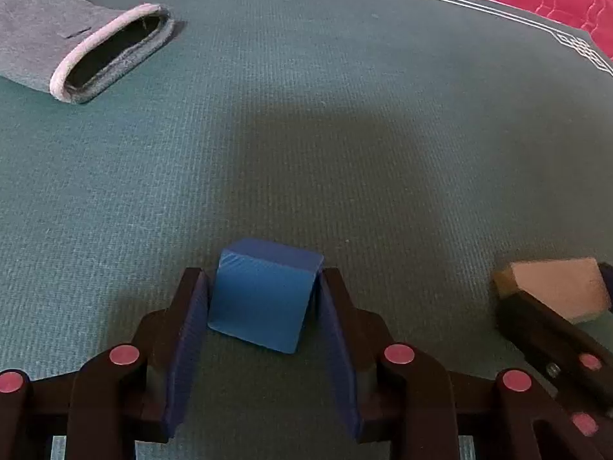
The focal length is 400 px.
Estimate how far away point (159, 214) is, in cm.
14.7
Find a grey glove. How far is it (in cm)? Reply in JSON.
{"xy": [24, 25], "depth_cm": 19.8}
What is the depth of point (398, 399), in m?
0.068
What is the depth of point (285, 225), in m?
0.150
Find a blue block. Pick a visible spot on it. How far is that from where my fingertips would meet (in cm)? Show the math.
Where the fingertips would meet: at (265, 277), depth ≈ 13.1 cm
Blue block: at (264, 282), depth ≈ 11.6 cm
Ahead = object depth - fingertip depth = 11.6 - 13.1 = -1.5 cm
Right of the fingertips ≈ 0.0 cm
Down from the fingertips ≈ -0.3 cm
Straight-line distance = sqrt(ahead^2 + right^2 + down^2) = sqrt((-1.5)^2 + 0.0^2 + (-0.3)^2) = 1.5 cm
